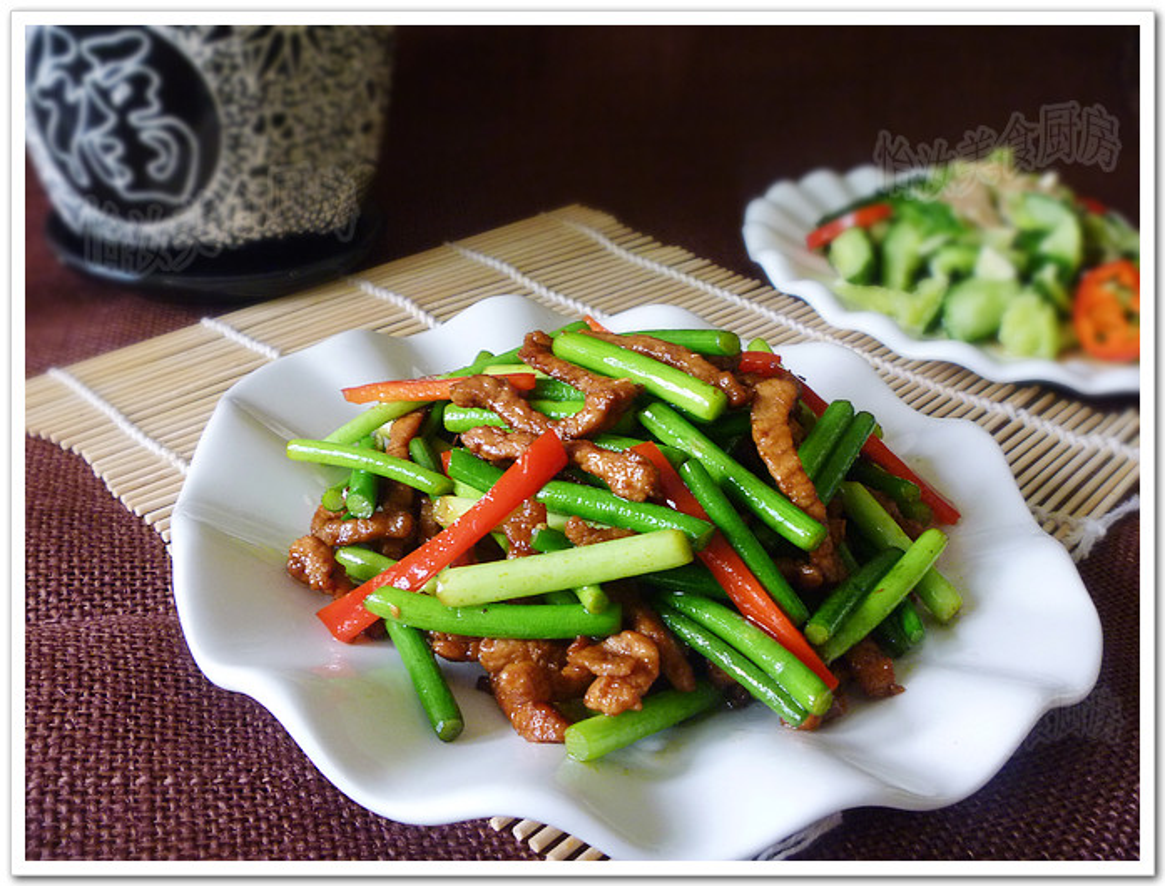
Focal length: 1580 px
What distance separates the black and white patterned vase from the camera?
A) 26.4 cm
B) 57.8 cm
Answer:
B
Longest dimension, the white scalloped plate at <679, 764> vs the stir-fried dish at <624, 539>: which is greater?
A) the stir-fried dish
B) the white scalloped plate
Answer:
B
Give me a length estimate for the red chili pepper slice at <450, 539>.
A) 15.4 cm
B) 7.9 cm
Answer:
B
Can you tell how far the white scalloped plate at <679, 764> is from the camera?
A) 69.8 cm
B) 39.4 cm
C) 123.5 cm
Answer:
B
